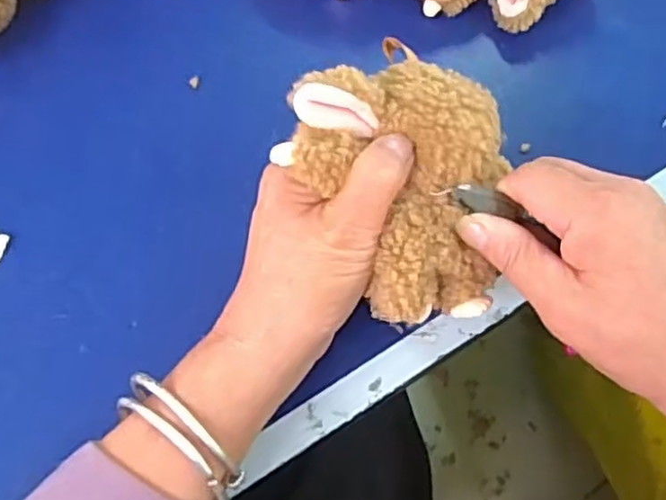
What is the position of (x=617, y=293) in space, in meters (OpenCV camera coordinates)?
(0.113, 0.017, 0.263)

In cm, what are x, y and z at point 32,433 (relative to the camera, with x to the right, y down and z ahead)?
(-14.6, 9.0, 37.4)

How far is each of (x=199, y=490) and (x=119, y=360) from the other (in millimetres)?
106

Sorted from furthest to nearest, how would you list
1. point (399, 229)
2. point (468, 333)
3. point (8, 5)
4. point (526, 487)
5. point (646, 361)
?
1. point (526, 487)
2. point (8, 5)
3. point (468, 333)
4. point (399, 229)
5. point (646, 361)

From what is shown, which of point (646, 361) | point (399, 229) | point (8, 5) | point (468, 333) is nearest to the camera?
point (646, 361)

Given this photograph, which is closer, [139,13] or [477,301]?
[477,301]

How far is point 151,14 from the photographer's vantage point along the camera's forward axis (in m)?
0.460

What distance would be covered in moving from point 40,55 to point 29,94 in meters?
0.029

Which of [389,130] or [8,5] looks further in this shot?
[8,5]

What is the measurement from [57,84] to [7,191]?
7.4 centimetres

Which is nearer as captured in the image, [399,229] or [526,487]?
[399,229]

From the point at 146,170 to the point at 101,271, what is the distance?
67 mm

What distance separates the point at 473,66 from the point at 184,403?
0.861 ft

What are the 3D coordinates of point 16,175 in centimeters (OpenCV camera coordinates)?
(-18.3, -4.6, 42.8)

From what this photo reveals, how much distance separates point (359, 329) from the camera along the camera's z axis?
365 millimetres

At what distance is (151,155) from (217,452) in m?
0.201

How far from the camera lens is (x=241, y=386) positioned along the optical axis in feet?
1.000

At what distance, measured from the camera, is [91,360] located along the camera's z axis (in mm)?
383

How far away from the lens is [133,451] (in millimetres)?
306

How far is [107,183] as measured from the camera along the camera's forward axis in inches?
16.77

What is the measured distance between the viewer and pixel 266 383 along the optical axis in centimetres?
30.8

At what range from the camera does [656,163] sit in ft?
1.274

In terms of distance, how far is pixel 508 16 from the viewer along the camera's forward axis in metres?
0.406
